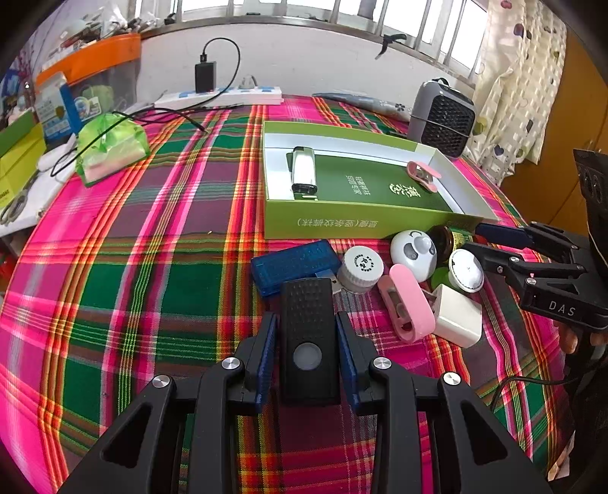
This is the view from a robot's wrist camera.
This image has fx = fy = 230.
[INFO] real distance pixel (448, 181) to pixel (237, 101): 38.1 cm.
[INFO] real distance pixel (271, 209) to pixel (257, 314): 6.3 cm.
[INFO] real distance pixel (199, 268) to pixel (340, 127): 21.4 cm.
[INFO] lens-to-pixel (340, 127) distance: 23.7 cm.
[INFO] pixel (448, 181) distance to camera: 25.5 cm.
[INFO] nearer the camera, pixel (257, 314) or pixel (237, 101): Pixel (257, 314).
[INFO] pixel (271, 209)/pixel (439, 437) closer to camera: Pixel (439, 437).
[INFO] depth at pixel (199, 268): 14.1 cm.
